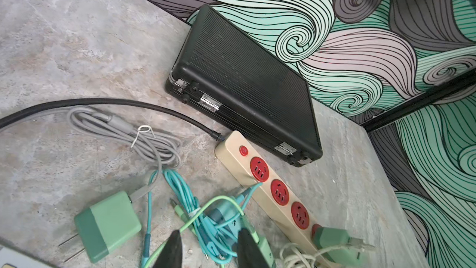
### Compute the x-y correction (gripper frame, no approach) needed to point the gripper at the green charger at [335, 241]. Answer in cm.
16.6 to the right / 16.6 down

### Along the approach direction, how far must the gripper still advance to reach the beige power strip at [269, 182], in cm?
17.2

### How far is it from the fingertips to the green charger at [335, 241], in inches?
10.2

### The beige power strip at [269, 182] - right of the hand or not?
yep

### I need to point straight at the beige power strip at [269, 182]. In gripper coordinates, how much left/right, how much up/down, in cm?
9.0 to the right / 13.1 down

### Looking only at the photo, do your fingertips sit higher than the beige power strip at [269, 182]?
nope

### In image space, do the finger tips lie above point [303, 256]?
yep

